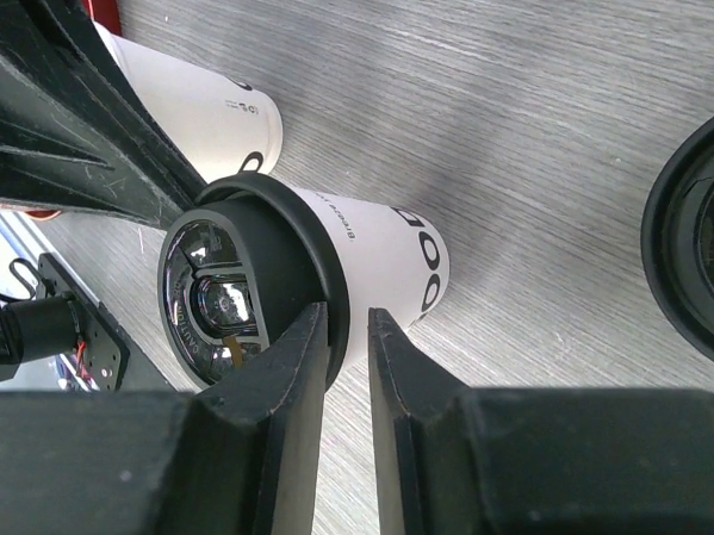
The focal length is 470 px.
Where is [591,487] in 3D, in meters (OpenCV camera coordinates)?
(0.015, 0.014, 0.030)

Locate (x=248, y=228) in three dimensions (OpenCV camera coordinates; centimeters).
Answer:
(-3.4, -1.2, 14.6)

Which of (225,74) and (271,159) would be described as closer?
(271,159)

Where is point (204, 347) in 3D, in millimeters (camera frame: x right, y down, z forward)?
(-55, 29, 168)

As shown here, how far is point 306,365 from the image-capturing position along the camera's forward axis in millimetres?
95

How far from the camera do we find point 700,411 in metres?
0.033

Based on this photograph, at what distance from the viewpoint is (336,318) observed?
0.149m

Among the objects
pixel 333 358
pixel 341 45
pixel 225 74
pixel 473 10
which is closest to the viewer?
pixel 333 358

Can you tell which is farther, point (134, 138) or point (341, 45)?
point (341, 45)

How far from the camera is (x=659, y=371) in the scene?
192 millimetres

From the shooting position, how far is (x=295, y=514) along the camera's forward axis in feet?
0.258

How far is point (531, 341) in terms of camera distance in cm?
22.3

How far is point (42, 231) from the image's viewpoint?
0.556m

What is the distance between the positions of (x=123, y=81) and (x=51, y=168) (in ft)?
0.138

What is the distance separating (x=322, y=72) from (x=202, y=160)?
8.9 centimetres

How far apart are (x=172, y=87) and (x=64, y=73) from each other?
9.8cm

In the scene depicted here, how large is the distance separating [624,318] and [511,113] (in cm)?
10.3

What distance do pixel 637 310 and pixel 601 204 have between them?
0.154 feet

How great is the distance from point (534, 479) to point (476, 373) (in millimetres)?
221

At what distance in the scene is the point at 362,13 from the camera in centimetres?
25.5

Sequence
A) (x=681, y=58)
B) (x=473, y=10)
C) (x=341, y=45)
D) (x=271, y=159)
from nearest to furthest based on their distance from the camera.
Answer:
(x=681, y=58) → (x=473, y=10) → (x=341, y=45) → (x=271, y=159)

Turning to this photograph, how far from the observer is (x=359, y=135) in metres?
0.267
